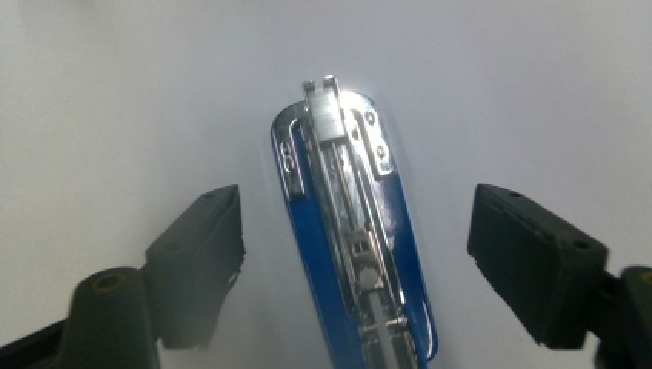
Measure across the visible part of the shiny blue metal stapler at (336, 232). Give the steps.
True size ≈ 5.2 cm
Edges: (298, 243), (407, 214)
Size in the image = sqrt((407 - 298)^2 + (243 - 214)^2) = 113 px
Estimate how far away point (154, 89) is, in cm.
18.8
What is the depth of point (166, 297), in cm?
6.5
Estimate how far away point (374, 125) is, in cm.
16.0
